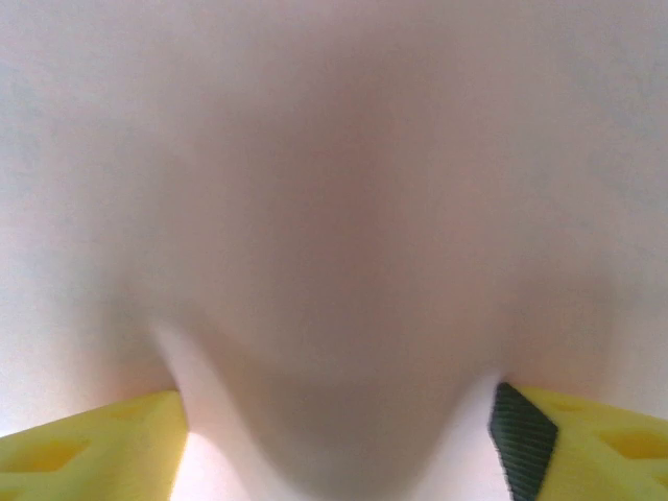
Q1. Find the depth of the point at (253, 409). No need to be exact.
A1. 4 in.

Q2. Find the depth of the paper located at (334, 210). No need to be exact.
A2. 3 in.

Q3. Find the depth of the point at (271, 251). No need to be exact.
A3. 3 in.

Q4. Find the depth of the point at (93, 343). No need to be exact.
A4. 3 in.

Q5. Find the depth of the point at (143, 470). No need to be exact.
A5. 3 in.

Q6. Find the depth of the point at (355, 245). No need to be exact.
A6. 3 in.

